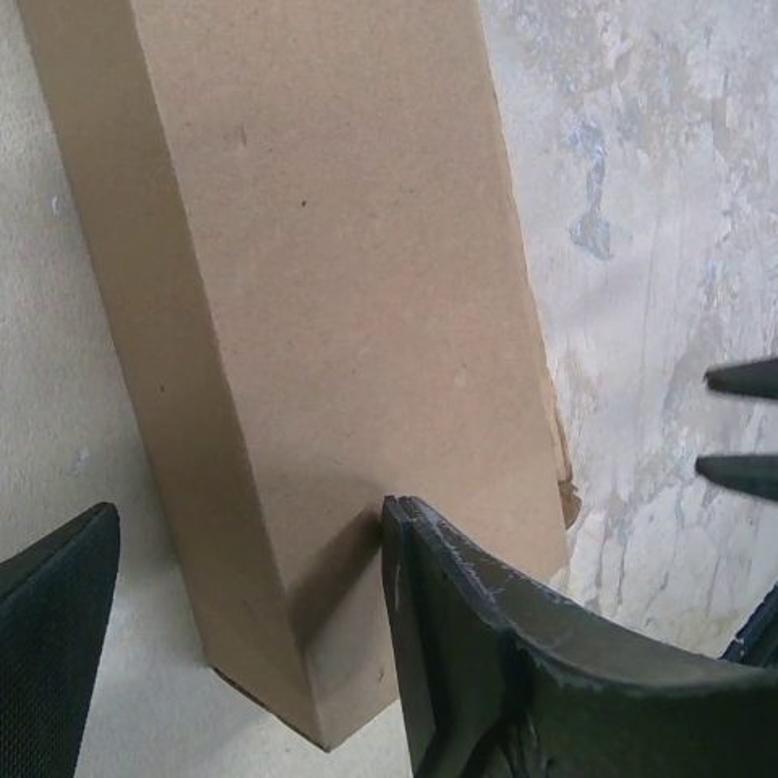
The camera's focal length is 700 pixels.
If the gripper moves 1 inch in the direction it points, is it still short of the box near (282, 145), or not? Yep
